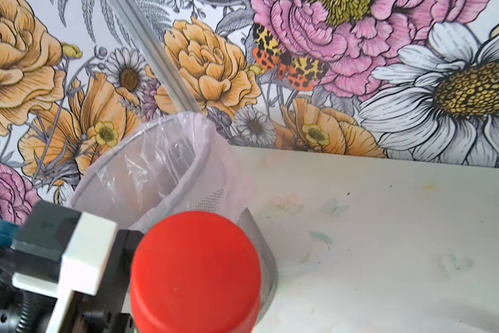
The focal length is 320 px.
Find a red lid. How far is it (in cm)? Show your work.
Location: (198, 317)
Opposite edges: (131, 286), (260, 291)
Size in pixels = √((260 - 131)² + (291 - 286)²) = 129 px
Physical size ≈ 6.0 cm
Distance = focal length · physical size / size in pixels = 320 · 6.0 / 129 = 14.9 cm
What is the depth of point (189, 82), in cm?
83.9
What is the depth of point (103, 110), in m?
0.756
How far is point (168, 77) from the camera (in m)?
0.837
